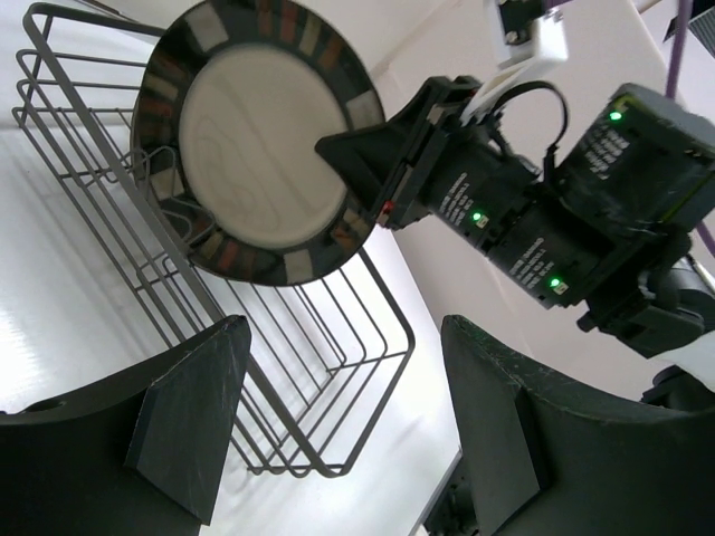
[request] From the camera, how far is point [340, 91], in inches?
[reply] 12.1 in
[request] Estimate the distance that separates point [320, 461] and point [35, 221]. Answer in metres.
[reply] 0.291 m
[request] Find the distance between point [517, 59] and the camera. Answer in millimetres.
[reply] 226 mm
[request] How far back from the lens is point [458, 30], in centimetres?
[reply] 84.7 cm
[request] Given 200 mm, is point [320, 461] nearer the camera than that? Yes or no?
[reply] no
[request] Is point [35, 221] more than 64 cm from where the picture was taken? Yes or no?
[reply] no
